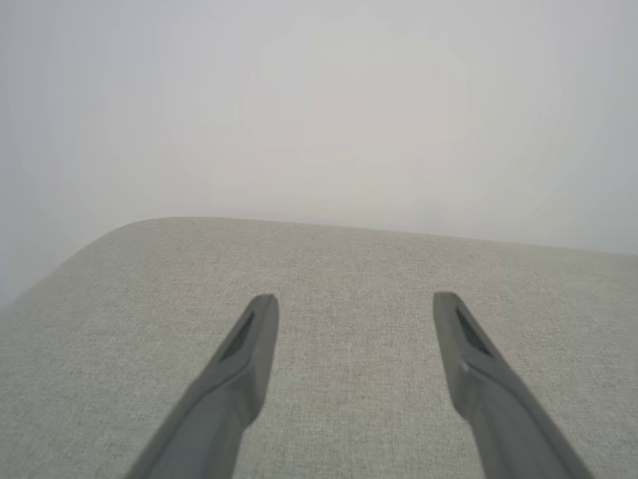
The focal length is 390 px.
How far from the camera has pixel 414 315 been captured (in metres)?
0.323

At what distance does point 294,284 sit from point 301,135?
0.311 metres

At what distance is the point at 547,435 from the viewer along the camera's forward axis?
58 mm

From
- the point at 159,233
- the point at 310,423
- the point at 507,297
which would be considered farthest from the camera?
the point at 159,233

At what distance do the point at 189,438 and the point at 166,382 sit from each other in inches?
9.02

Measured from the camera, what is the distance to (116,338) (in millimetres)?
311

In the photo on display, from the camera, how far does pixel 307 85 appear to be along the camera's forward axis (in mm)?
571

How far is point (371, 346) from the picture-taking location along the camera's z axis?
29.3cm

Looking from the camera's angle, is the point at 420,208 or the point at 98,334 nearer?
the point at 98,334

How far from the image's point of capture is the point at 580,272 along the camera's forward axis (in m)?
0.385

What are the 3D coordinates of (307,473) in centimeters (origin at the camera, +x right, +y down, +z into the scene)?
(-0.7, 12.9, 21.5)

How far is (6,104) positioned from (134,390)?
57.5cm

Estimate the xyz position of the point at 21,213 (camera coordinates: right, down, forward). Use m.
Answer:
(-0.504, -0.044, 0.702)

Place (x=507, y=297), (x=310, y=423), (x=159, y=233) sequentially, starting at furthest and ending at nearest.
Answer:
1. (x=159, y=233)
2. (x=507, y=297)
3. (x=310, y=423)

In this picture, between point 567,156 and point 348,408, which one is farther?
point 567,156

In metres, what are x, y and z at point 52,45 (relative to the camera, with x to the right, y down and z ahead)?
(-0.370, -0.269, 0.566)

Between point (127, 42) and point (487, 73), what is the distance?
50.9 cm

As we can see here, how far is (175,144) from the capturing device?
24.67 inches

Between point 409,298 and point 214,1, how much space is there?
463 mm

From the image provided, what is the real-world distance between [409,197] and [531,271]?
0.930ft

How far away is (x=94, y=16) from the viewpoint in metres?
0.542

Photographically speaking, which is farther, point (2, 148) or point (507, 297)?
point (2, 148)

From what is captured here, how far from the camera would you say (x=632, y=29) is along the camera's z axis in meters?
0.496
